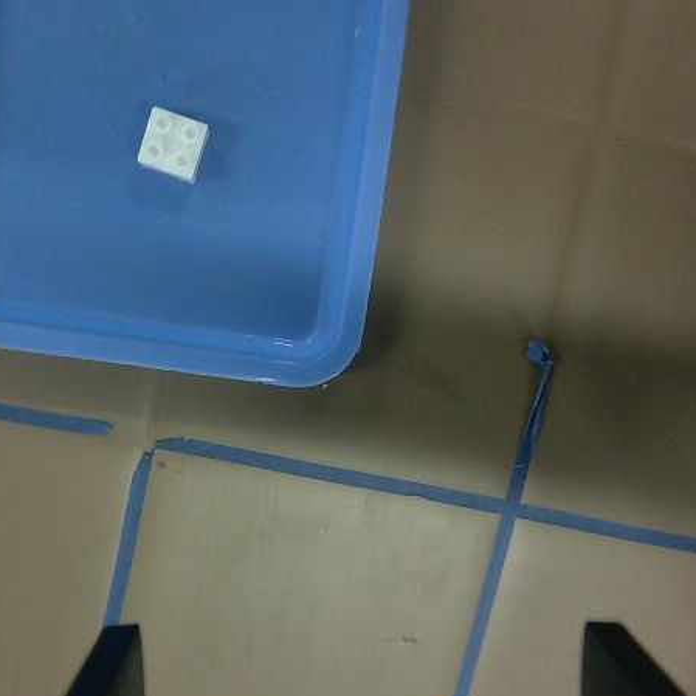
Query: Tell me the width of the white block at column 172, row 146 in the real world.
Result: About 3.2 centimetres.
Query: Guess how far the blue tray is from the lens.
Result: About 42.4 centimetres.
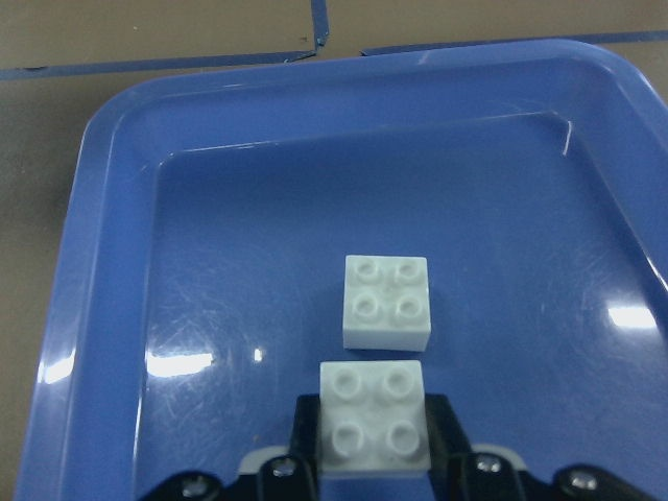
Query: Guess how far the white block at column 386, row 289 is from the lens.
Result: About 18.6 centimetres.
